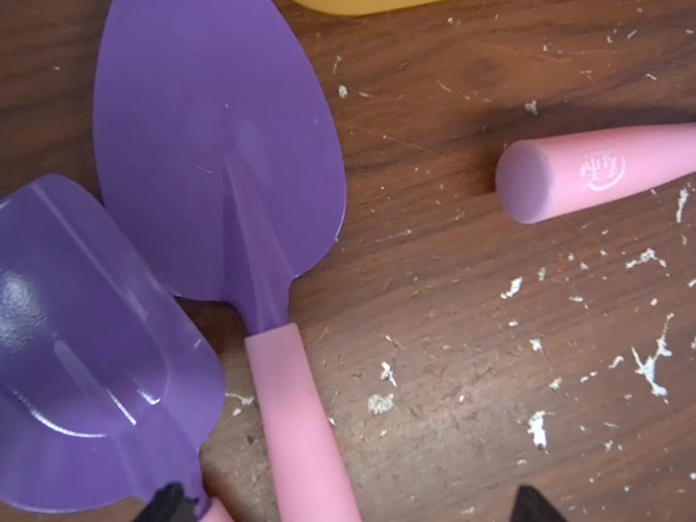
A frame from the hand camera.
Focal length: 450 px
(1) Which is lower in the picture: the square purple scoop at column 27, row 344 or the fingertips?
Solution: the fingertips
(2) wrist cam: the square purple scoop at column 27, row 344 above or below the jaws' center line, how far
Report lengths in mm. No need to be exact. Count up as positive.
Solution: 9
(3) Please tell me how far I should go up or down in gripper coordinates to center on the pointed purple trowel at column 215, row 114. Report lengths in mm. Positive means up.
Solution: 57
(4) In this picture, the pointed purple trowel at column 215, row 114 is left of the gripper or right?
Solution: left
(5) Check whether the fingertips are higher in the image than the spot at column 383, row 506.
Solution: yes
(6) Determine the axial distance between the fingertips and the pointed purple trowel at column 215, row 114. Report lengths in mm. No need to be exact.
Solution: 74
